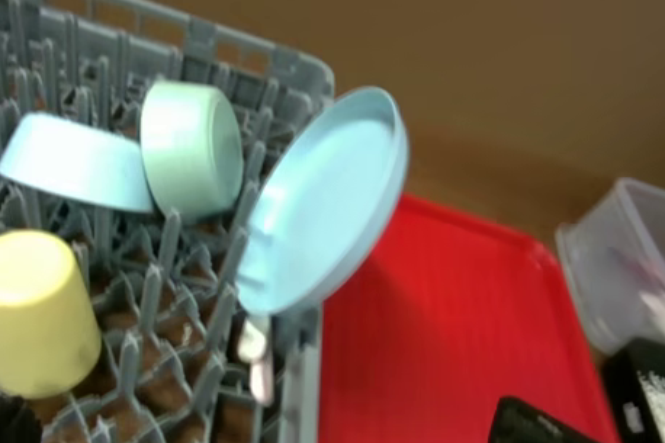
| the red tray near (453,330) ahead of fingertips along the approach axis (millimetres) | 317 |
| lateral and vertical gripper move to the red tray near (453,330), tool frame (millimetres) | 188 to the right / 202 down |
